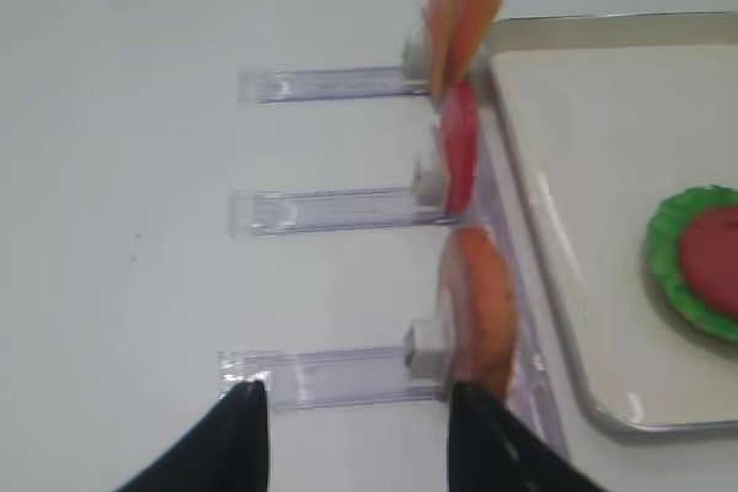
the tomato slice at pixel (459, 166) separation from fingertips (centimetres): 25.8
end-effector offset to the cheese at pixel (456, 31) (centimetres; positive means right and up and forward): [7.6, 7.0, 36.2]
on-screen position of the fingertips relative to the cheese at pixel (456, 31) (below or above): below
